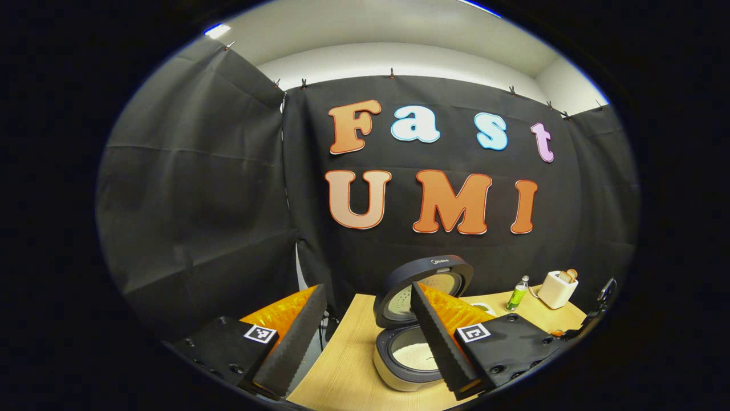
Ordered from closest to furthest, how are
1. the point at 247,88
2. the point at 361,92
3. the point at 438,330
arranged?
the point at 438,330 < the point at 247,88 < the point at 361,92

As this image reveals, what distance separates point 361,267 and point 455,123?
3.178 ft

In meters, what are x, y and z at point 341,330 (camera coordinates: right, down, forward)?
(-0.085, 0.517, 0.530)

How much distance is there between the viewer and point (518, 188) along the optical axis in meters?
0.656

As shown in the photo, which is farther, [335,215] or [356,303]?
[335,215]

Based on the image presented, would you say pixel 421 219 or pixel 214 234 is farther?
pixel 421 219

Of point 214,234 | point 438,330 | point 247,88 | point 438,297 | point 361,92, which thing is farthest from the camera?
point 361,92

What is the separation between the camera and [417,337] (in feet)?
1.200

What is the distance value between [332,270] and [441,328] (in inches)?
40.21

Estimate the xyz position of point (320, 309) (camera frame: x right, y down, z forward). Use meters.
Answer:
(-0.038, 0.100, 0.133)

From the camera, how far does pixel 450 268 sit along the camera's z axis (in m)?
0.310

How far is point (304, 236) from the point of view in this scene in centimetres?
98.9

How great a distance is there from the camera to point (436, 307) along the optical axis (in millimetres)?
104

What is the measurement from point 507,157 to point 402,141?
552mm

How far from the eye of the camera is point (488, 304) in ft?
1.955

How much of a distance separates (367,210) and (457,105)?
783 mm

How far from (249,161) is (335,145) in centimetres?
43.9

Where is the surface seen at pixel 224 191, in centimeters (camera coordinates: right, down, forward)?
(-53.0, -7.2, 53.7)

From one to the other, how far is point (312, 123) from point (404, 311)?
3.496ft

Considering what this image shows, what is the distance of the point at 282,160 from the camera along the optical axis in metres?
0.940

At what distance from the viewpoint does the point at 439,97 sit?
725mm

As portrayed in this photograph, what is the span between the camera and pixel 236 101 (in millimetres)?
521

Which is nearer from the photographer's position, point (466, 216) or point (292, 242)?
point (466, 216)
